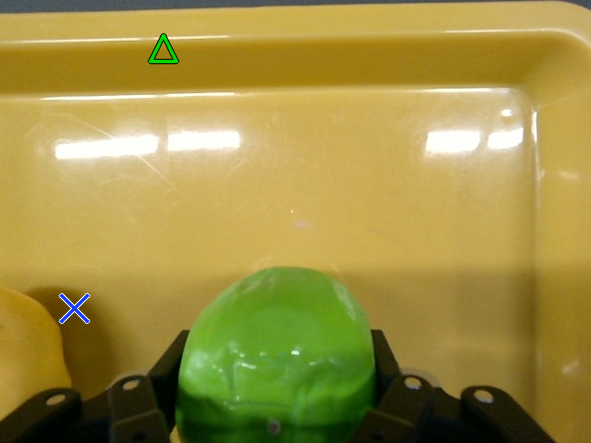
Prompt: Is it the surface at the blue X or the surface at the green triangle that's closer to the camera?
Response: The surface at the green triangle.

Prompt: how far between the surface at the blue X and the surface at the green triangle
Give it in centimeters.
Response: Around 13.1 centimeters.

